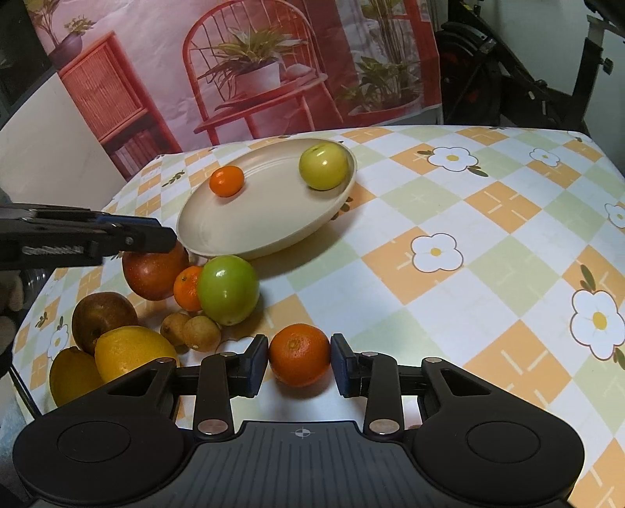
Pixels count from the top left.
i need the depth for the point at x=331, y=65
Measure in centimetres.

78.2 cm

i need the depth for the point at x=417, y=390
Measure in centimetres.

8.6 cm

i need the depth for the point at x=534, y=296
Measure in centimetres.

14.8 cm

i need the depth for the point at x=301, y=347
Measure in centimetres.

13.6 cm

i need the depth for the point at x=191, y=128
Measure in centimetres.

77.8 cm

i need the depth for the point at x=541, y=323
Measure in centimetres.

13.5 cm

